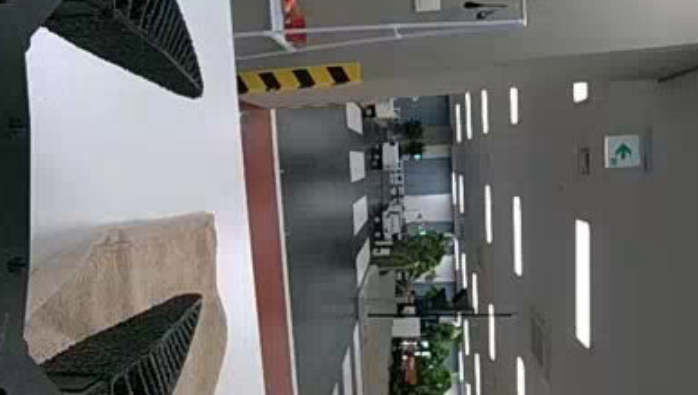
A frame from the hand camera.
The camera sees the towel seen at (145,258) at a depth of 33.8 cm.
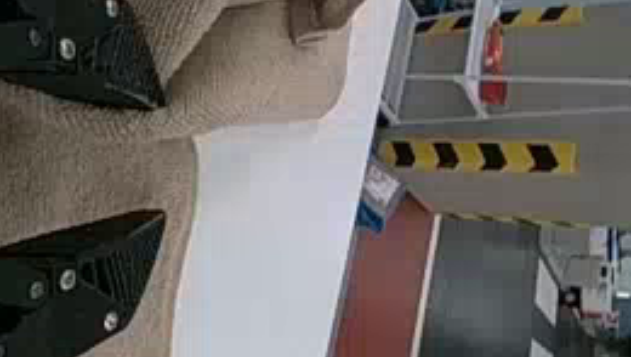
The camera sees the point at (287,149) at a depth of 35.3 cm.
